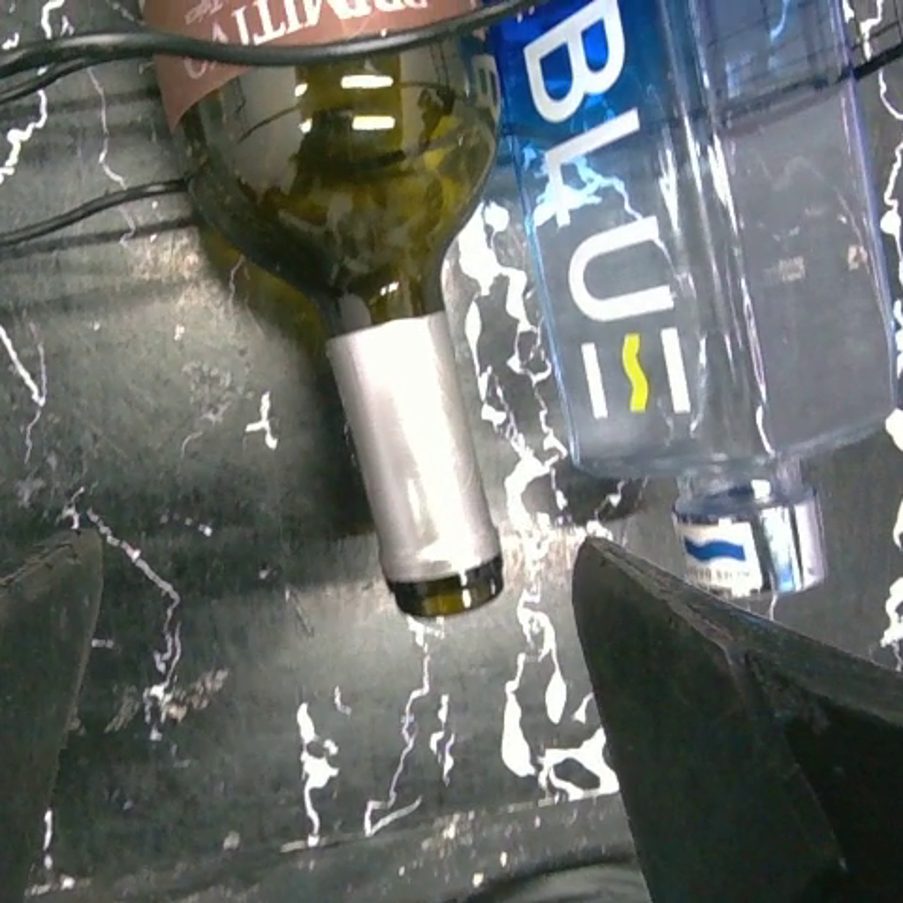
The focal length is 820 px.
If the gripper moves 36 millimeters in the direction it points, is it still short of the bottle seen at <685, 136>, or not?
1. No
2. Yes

2. Yes

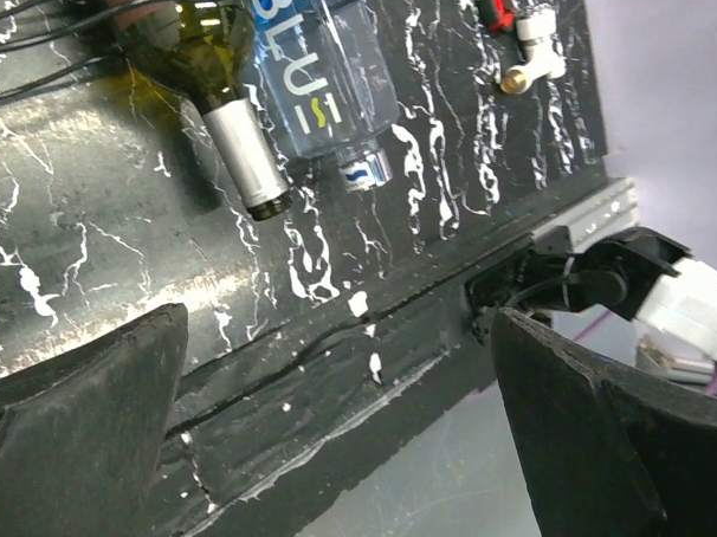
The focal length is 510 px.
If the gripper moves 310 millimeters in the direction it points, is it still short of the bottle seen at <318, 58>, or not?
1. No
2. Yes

1. No

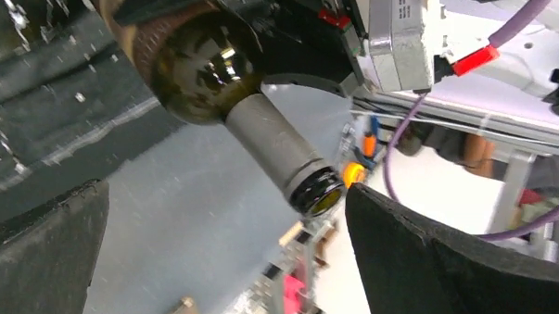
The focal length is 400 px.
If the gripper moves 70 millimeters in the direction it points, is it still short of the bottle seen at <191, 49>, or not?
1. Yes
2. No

1. Yes

